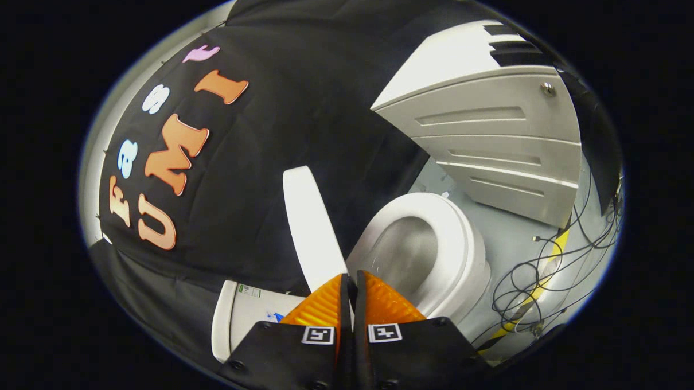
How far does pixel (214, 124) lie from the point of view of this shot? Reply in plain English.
Pixel (214, 124) sits about 0.704 m away.

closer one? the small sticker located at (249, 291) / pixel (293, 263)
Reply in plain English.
The small sticker located at (249, 291) is in front.

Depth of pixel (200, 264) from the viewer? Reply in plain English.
Close to 0.829 m.

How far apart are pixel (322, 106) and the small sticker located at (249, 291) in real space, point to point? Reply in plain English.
Looks like 0.982 m.

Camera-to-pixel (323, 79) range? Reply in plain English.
Roughly 0.837 m.

